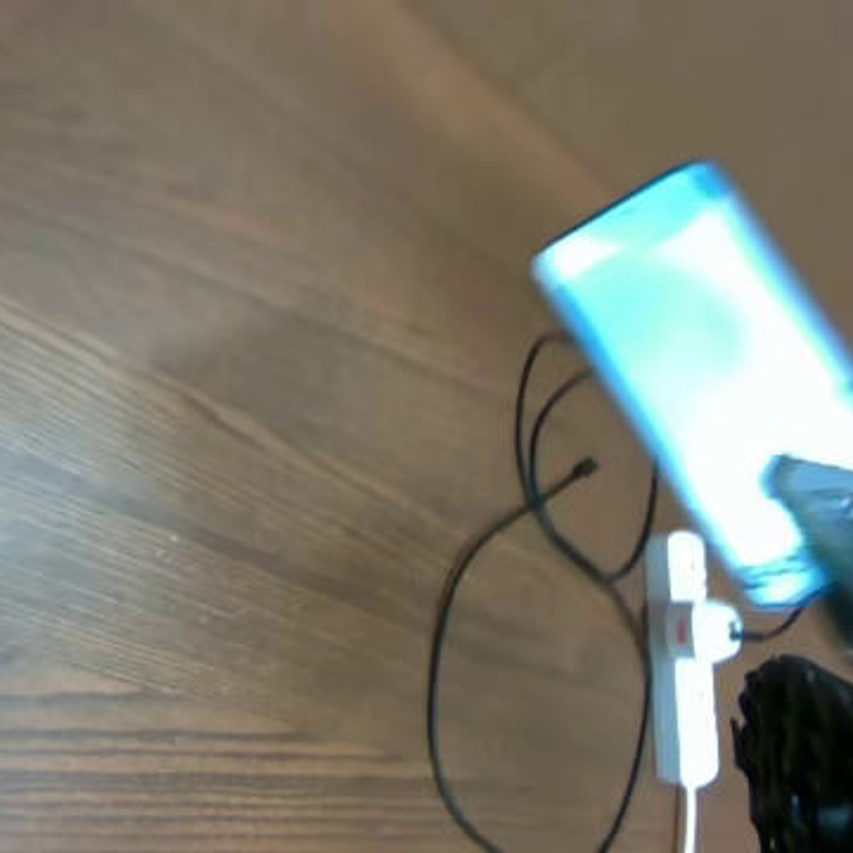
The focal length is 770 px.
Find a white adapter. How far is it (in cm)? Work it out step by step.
Position in the image: (693, 624)
Edge pixels: (690, 533), (701, 784)
Span in pixels = sqrt((701 - 690)^2 + (784 - 533)^2) = 251 px
Physical span: about 20.9 cm
Distance = focal length * physical span / span in pixels = 770 * 20.9 / 251 = 64.1 cm
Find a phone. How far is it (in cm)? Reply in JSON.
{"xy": [740, 387], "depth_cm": 28.2}
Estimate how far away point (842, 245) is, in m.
0.741
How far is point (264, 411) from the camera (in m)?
0.472
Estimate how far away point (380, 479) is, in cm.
51.7
